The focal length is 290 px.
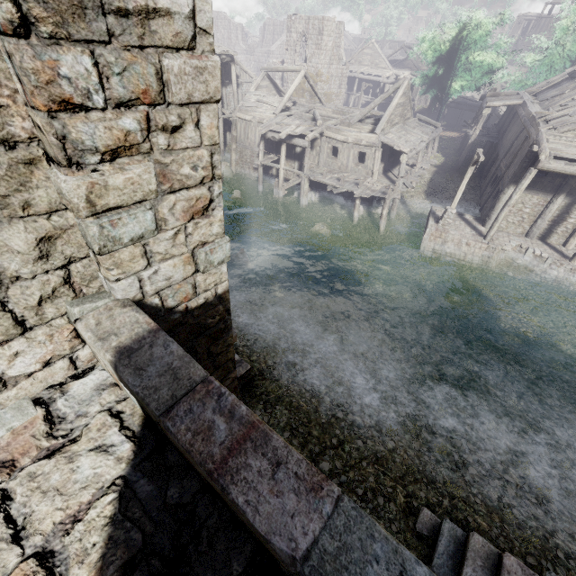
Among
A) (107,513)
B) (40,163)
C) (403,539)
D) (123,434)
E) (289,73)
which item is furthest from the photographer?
(289,73)

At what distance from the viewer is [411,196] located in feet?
82.7

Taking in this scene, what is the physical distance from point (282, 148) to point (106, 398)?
2403 cm

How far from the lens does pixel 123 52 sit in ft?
5.97

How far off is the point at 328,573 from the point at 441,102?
4397cm

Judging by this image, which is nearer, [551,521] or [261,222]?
[551,521]

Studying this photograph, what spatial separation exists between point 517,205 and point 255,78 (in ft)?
104

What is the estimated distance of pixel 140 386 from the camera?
84.7 inches

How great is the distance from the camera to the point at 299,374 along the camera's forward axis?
11000 millimetres

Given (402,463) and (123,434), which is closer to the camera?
(123,434)

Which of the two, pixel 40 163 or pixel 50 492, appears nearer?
pixel 40 163

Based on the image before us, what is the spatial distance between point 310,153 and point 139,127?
81.8 feet

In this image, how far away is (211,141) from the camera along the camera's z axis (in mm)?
2604

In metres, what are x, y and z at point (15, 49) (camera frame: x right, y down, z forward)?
(-1.41, -1.24, 1.50)

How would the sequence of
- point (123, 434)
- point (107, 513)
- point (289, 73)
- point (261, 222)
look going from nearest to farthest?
point (107, 513) < point (123, 434) < point (261, 222) < point (289, 73)

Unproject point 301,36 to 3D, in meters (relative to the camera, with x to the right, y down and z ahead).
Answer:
(1.64, -29.61, 33.91)

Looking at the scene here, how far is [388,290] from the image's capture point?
1636cm

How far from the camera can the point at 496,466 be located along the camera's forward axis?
8.88 metres

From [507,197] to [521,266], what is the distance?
14.7ft

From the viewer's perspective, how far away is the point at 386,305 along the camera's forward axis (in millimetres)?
15141

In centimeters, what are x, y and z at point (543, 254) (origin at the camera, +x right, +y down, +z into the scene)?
(1548, -205, 1747)

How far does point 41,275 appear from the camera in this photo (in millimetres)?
2348

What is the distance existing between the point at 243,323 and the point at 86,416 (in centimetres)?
1041
